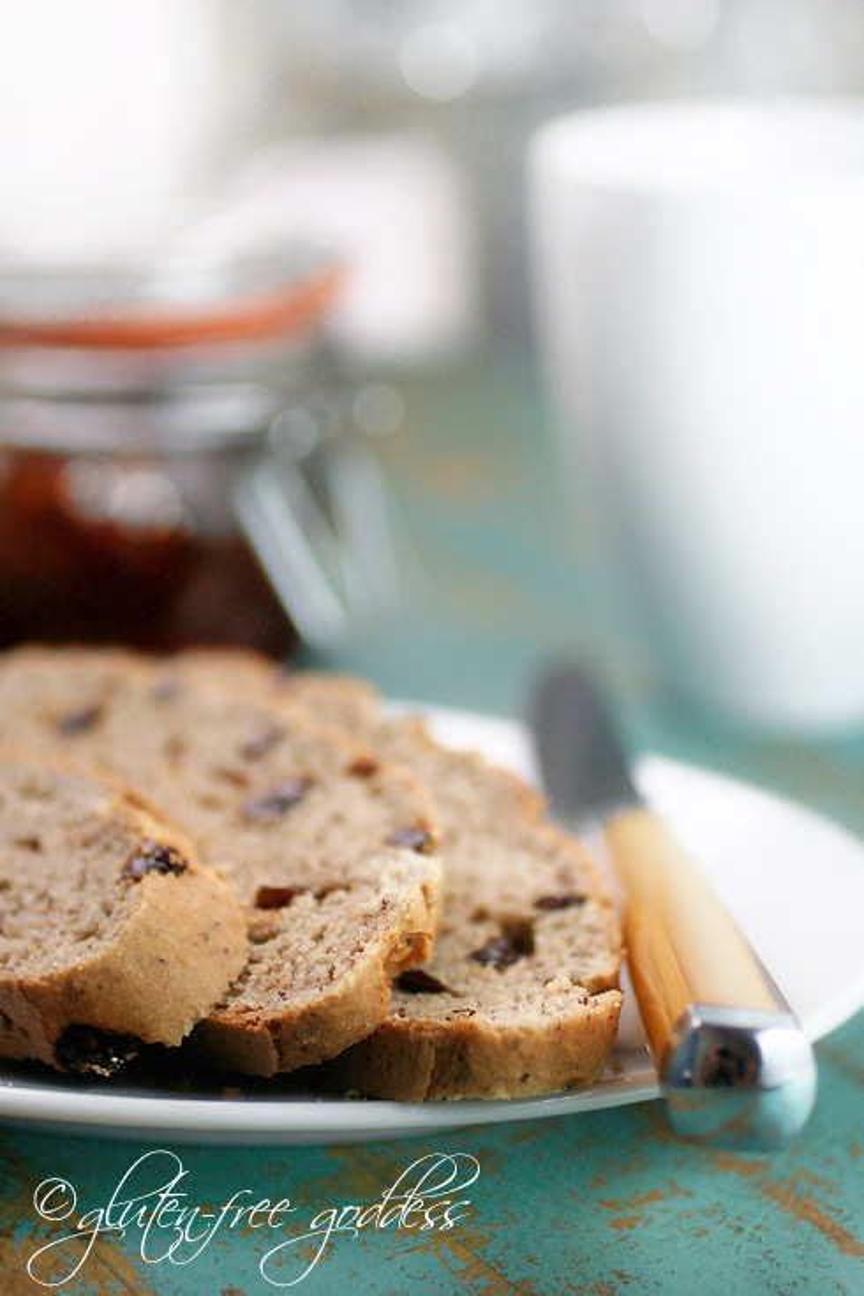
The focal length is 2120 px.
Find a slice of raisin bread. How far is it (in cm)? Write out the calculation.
Location: (489, 933)
Opposite edges: (358, 683), (542, 1092)
Span in pixels = sqrt((542 - 358)^2 + (1092 - 683)^2) = 448 px
Actual span ≈ 8.3 cm
Depth = focal length * actual span / span in pixels = 2120 * 8.3 / 448 = 39.3 cm
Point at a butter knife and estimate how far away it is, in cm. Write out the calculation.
Location: (676, 942)
Opposite edges: (549, 670), (774, 1147)
Span in pixels = sqrt((774 - 549)^2 + (1147 - 670)^2) = 527 px
Actual span ≈ 8.6 cm
Depth = focal length * actual span / span in pixels = 2120 * 8.6 / 527 = 34.6 cm
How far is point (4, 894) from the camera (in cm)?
39.8
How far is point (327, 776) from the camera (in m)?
0.450
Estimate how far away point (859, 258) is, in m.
0.495
